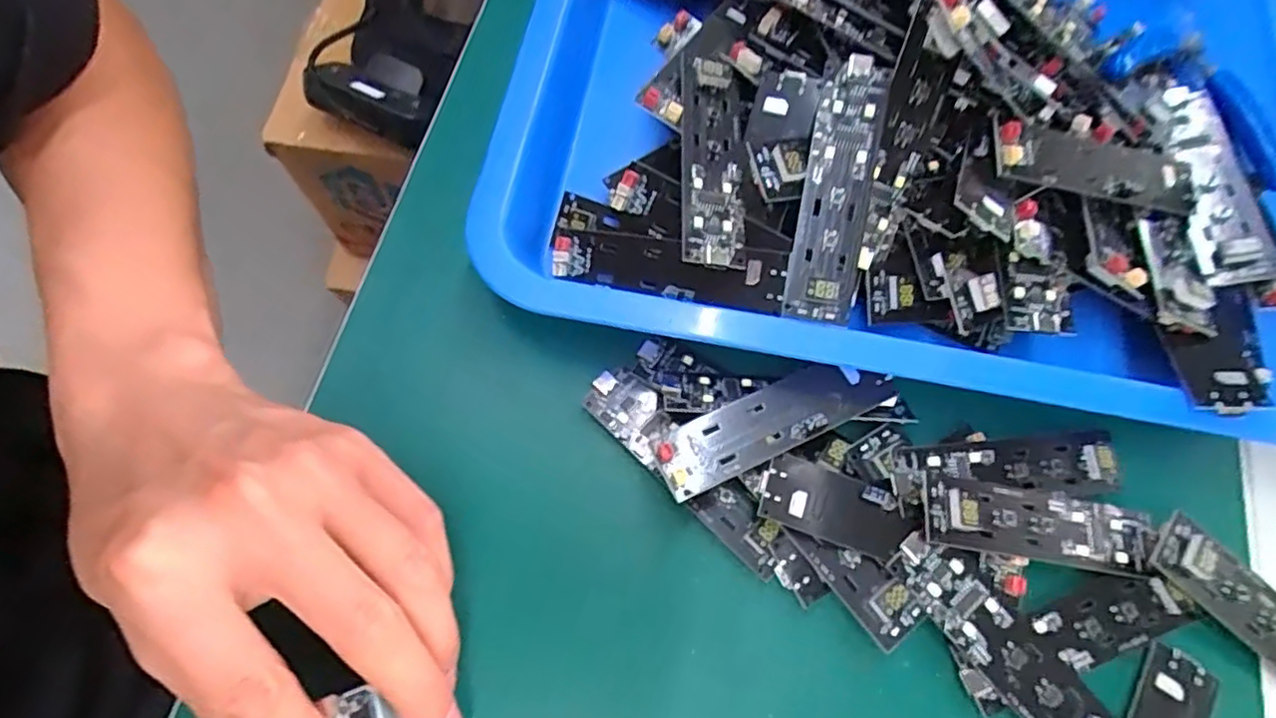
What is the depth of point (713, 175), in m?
0.248
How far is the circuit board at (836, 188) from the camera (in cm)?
23.9
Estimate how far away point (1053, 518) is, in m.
0.225
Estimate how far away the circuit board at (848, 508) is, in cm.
22.8
